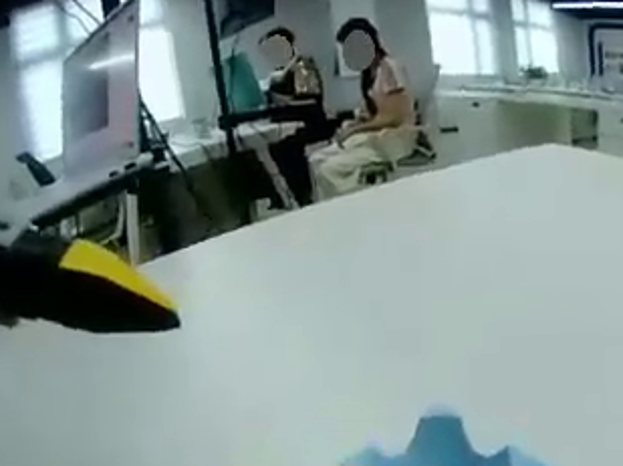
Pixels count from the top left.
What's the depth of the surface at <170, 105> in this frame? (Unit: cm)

404

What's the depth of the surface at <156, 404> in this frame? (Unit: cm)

24

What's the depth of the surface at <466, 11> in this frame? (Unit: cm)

478

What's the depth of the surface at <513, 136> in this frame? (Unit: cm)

276

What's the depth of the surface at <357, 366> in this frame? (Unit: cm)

24

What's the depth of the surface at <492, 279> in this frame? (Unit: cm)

31

